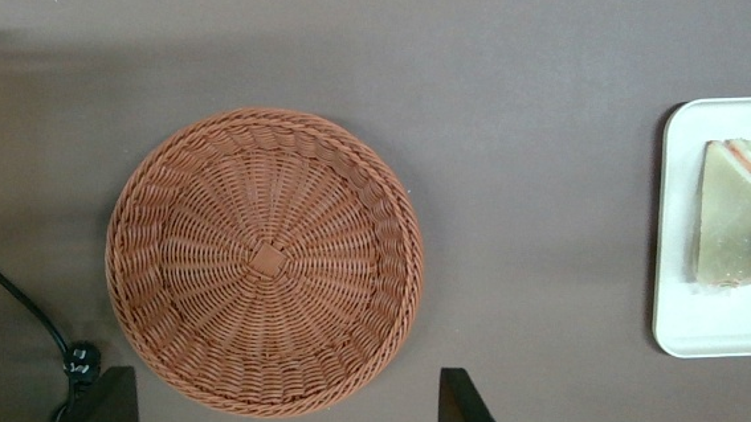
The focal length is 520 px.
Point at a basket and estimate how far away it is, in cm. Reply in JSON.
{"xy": [264, 259], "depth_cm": 51.7}
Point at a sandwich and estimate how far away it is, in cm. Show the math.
Position in the image: (721, 234)
Edge pixels: (722, 140), (722, 287)
Apparent size = 287 - 140 = 147 px
Physical size ≈ 14.8 cm
Depth = focal length * physical size / apparent size = 520 * 14.8 / 147 = 52.4 cm
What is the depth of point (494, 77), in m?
0.50
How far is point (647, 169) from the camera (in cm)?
51.6
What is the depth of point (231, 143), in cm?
48.3
